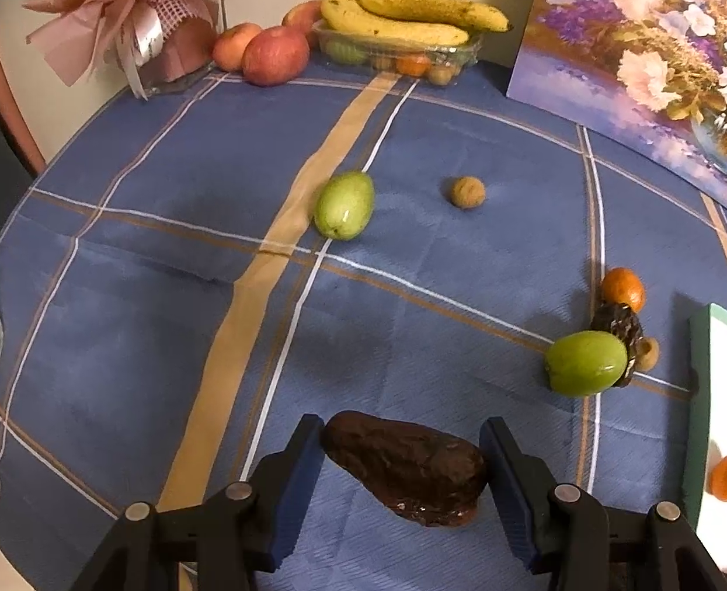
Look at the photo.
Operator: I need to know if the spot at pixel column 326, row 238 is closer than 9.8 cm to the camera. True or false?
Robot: False.
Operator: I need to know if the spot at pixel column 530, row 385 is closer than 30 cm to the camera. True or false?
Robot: True.
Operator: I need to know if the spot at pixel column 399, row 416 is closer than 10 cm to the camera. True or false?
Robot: False.
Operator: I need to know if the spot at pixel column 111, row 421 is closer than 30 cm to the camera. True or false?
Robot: True.
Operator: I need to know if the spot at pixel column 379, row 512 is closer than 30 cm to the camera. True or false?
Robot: True.
